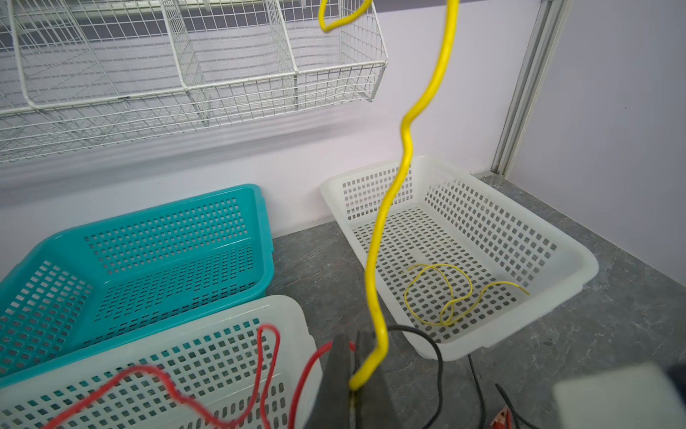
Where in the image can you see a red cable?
(260, 357)

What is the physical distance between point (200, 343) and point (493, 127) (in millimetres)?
725

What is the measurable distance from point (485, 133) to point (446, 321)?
0.48 m

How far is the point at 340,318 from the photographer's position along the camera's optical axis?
36.8cm

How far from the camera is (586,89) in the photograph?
47.1 cm

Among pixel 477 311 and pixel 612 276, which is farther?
pixel 612 276

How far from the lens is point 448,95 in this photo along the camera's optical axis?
1.734ft

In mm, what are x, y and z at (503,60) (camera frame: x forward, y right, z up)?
(528, 342, 308)

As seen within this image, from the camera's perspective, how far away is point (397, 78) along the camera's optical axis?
1.555 feet

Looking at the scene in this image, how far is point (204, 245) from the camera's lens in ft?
1.59

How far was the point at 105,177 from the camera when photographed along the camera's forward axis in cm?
39.5

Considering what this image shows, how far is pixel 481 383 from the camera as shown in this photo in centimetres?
29.4

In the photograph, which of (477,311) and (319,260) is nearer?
(477,311)

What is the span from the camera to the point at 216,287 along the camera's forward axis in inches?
16.58

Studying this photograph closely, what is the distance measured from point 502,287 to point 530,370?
0.11 m

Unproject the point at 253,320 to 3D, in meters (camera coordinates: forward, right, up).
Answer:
(0.279, -0.108, -0.118)

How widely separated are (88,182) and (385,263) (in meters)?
0.51

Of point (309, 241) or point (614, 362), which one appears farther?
point (309, 241)

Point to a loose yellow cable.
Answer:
[445, 293]
